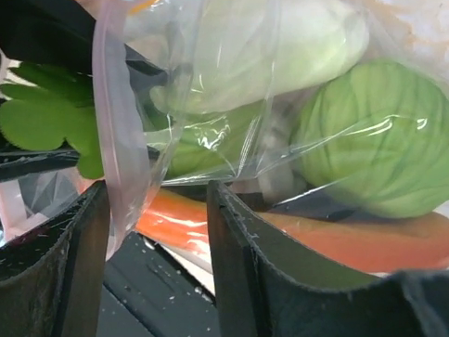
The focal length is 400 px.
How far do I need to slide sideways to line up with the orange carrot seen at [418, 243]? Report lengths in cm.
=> 14.1 cm to the right or so.
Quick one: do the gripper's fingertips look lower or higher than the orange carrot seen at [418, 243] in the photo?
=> The gripper's fingertips are higher in the photo.
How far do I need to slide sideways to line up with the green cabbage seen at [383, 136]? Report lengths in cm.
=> 11.3 cm to the right or so.
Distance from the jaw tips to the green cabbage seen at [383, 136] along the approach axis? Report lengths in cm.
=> Something like 4.7 cm.
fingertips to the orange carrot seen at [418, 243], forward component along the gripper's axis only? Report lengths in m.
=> 0.012 m forward.
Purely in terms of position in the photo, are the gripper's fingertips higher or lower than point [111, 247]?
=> In the photo, the gripper's fingertips appear higher than point [111, 247].
